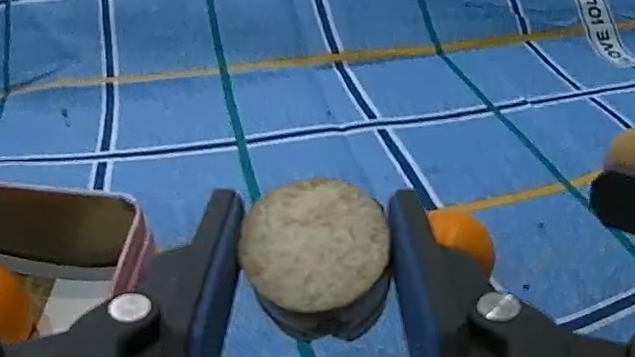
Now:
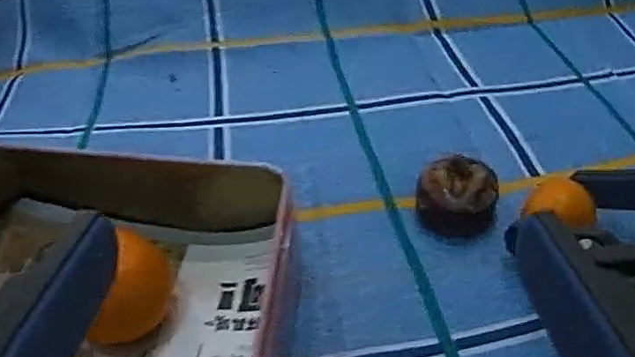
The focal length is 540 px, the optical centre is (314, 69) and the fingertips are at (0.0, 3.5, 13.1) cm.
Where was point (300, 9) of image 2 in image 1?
[197, 43]
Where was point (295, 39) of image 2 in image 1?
[190, 73]
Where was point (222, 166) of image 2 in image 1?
[86, 195]
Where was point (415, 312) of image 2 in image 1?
[286, 355]
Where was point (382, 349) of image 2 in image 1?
out of view
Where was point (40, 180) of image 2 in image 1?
out of view
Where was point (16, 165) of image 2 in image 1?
out of view
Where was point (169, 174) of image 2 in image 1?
[37, 203]
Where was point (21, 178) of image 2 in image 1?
out of view
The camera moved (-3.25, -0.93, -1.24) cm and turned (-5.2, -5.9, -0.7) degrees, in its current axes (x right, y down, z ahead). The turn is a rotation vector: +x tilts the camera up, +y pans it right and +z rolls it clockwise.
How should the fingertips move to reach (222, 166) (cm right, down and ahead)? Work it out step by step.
In image 1: (86, 195)
Lens distortion: too large to triangulate
Depth ≈ 20.7 cm
Right of the camera = (x - centre x) × depth / focal length = (222 - 314) × 20.7 / 540 = -3.5 cm
Down from the camera = (y - centre y) × depth / focal length = (166 - 69) × 20.7 / 540 = 3.7 cm
Offset = (right, down, depth) - fingertips = (-3.5, 3.7, 20.7) - (0.0, 3.5, 13.1) = (-3.5, 0.2, 7.6) cm
Between the fingers? no
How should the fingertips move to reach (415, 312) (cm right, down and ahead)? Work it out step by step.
In image 1: (286, 355)
Lens distortion: too large to triangulate
Depth ≈ 19.5 cm
Right of the camera ≈ 4.0 cm
Down from the camera ≈ 9.6 cm
Offset = (right, down, depth) - fingertips = (4.0, 9.6, 19.5) - (0.0, 3.5, 13.1) = (4.0, 6.1, 6.4) cm
Between the fingers? no
